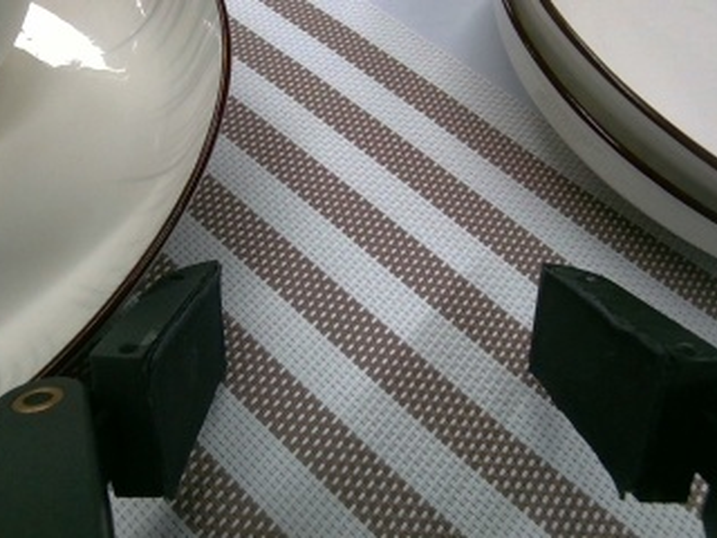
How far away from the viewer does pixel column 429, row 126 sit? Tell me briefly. The range from the camera to pixel column 429, row 126 is 0.138 metres.
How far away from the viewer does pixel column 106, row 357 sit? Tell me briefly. The range from the camera to pixel column 106, row 357 is 0.059 metres.
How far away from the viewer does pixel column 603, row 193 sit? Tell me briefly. The range from the camera to pixel column 603, row 193 is 0.135 metres.
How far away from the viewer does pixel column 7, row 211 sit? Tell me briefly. The range from the camera to pixel column 7, row 211 is 0.106 metres.
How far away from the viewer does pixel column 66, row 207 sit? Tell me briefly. The range from the camera to pixel column 66, row 207 is 0.107 metres.
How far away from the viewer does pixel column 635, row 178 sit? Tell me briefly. The range from the camera to pixel column 635, row 178 is 0.102 metres.
